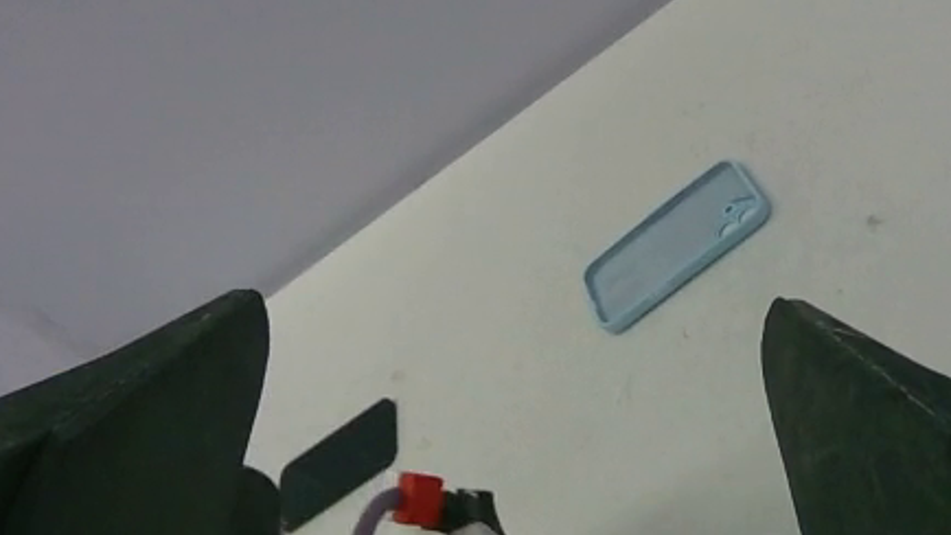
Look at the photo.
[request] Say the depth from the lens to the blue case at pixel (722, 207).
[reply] approx. 63.6cm
